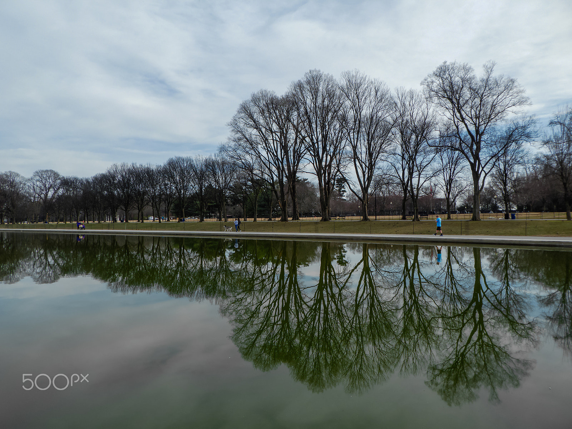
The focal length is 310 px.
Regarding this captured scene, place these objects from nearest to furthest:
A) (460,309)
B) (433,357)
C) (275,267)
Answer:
1. (433,357)
2. (460,309)
3. (275,267)

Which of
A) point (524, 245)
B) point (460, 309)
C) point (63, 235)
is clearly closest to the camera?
point (460, 309)

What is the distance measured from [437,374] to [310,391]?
6.64 feet

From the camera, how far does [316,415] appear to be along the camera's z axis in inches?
148

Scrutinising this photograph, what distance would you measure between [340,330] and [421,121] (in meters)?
37.5

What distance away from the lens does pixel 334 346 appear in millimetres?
5680

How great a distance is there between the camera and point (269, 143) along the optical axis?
133ft

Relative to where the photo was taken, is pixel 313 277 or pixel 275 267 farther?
pixel 275 267

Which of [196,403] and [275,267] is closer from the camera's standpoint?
[196,403]

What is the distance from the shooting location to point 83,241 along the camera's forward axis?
29.5 meters

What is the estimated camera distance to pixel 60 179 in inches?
3100

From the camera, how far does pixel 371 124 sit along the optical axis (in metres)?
36.2

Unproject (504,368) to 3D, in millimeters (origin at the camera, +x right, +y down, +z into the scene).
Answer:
(3438, 2422, 4875)

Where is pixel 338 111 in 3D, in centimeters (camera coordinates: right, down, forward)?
(603, -1191, 3597)

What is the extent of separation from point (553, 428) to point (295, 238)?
25.0 meters

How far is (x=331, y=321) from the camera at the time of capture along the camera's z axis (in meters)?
6.97

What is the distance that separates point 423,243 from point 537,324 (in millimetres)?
17883

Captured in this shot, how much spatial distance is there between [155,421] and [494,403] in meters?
4.22

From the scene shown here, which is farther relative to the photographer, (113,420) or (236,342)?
(236,342)

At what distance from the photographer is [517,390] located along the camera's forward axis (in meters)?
4.25

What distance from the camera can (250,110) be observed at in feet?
131

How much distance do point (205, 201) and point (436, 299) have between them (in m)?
64.2

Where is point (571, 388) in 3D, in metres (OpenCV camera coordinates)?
(3.93, 2.39, 4.27)
